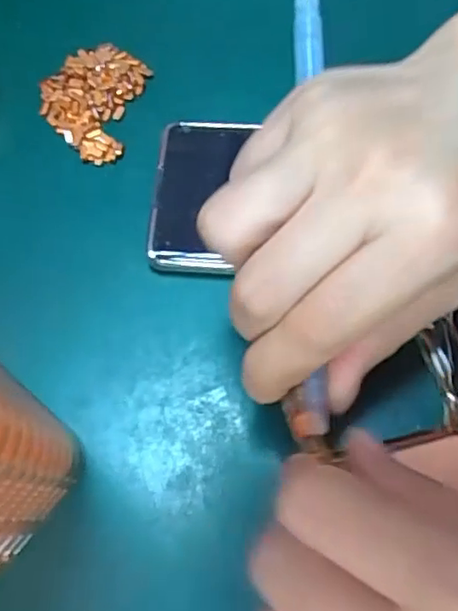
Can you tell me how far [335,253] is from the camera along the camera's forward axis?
16.5 cm

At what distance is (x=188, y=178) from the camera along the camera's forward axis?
0.264 metres

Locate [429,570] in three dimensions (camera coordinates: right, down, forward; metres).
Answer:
(0.041, 0.054, 0.130)

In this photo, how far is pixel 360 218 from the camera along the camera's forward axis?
0.162 m

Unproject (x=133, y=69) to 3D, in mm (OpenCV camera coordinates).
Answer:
(-49, -122, 294)

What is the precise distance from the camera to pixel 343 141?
166mm

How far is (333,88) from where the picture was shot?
0.585ft

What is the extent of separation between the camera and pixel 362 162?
162 mm

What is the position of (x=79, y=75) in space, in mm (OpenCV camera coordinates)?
(-77, -120, 294)

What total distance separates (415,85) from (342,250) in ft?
0.210

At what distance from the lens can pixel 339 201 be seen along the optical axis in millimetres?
162

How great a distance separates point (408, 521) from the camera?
13.6cm

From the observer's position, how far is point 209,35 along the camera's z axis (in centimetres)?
61.6
